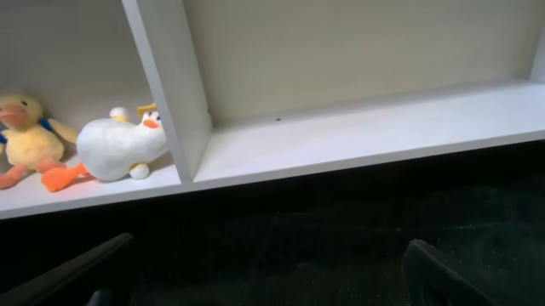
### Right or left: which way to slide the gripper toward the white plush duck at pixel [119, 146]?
Left, no doubt.

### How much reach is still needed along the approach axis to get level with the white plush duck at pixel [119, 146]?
Roughly 22cm ahead of the tips.

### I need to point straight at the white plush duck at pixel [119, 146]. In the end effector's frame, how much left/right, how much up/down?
It's 19cm left and 8cm down in the gripper's frame.

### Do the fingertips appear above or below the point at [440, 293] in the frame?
The fingertips appear above the point at [440, 293] in the frame.

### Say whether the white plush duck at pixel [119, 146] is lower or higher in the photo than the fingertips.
The white plush duck at pixel [119, 146] is higher in the photo.

